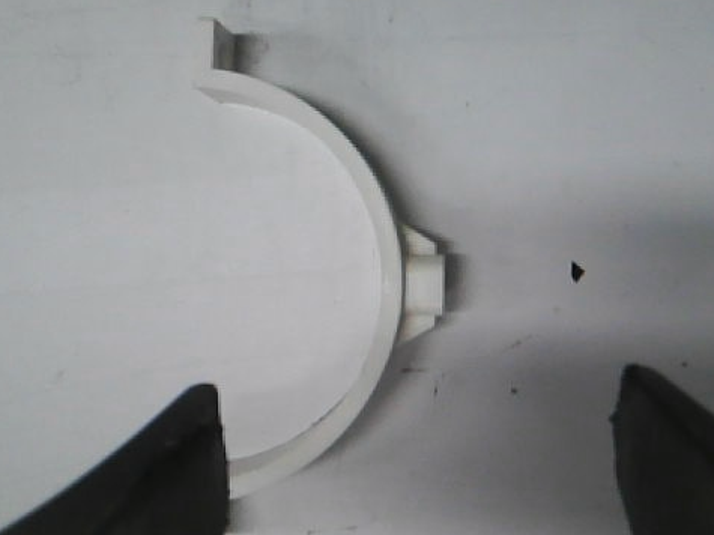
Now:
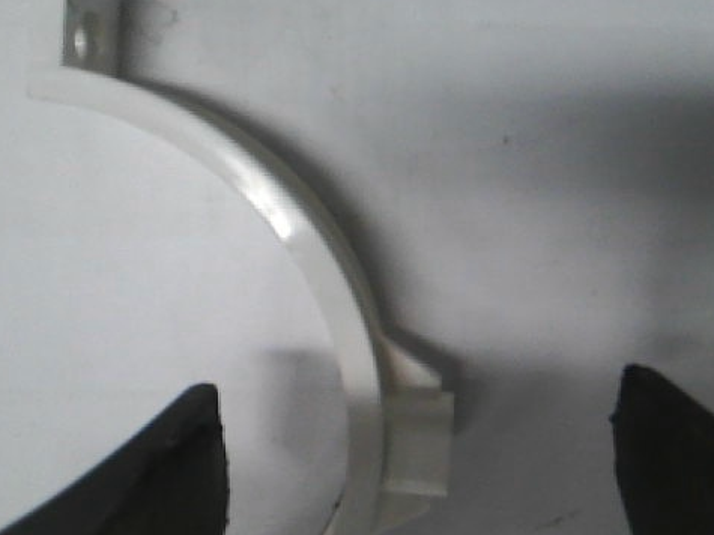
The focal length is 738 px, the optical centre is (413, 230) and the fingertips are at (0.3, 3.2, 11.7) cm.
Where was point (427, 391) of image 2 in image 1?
[427, 251]
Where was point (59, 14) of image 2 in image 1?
[211, 40]
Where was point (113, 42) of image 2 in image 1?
[232, 61]
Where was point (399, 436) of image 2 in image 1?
[412, 273]
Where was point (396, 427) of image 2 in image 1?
[409, 271]
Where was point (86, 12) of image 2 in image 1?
[220, 42]
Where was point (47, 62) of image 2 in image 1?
[203, 66]
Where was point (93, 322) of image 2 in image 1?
[218, 233]
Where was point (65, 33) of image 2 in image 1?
[213, 51]
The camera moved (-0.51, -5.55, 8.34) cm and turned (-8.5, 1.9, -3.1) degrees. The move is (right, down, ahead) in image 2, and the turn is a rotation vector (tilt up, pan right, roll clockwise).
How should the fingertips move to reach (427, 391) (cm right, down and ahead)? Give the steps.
Match in image 1: (427, 251)
Lens distortion: small
Corrected for the turn = (427, 251) rotated by (8.5, -1.9, 3.1) degrees = (404, 141)
Parallax in y = 141 − 391 = -250 px
Pixels from centre = 141 − 230 = -89 px
Depth = (focal length × move down − pixels from centre × move ahead) / parallax = (738 × (-5.55) − (-89) × 8.34) / (-250) = (-4095.9 − (-742.26)) / (-250) = -3353.64 / (-250) = 13.4 cm
Right of the camera = (x − centre x) × depth / focal length = (427 − 413) × 13.4 / 738 = 0.3 cm
Down from the camera = (y − centre y) × depth / focal length = (391 − 230) × 13.4 / 738 = 2.9 cm
From the fingertips = (right, down, depth) − fingertips = (0.3, 2.9, 13.4) − (0.3, 3.2, 11.7) = (0.0, -0.3, 1.7) cm
If I closed now, would that point be between the fingertips? no
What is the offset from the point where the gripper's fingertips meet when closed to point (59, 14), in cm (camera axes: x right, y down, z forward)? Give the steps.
Match in image 1: (211, 40)
Lens distortion: small
Corrected for the turn = (211, 40) rotated by (8.5, -1.9, 3.1) degrees = (187, -97)
Parallax in x = 187 − 59 = 128 px
Pixels from centre = 187 − 413 = -226 px
Depth = (focal length × move right − pixels from centre × move ahead) / parallax = (738 × (-0.51) − (-226) × 8.34) / 128 = (-376.38 − (-1884.84)) / 128 = 1508.46 / 128 = 11.8 cm
Right of the camera = (x − centre x) × depth / focal length = (59 − 413) × 11.8 / 738 = -5.7 cm
Down from the camera = (y − centre y) × depth / focal length = (14 − 230) × 11.8 / 738 = -3.5 cm
From the fingertips = (right, down, depth) − fingertips = (-5.7, -3.5, 11.8) − (0.3, 3.2, 11.7) = (-6.0, -6.7, 0.1) cm
If I closed now, would that point be between the fingertips? no
